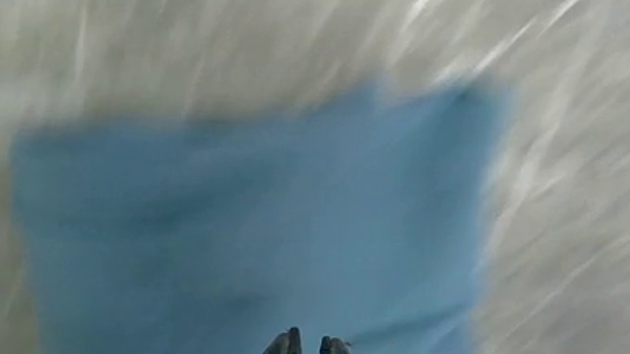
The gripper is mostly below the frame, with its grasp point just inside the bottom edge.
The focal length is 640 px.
[request] tcp to the teal cloth at (186, 240) along the approach axis, how far
[reply] 61 mm
[request] Does the teal cloth at (186, 240) lie left or right of the jaws?
[reply] Left
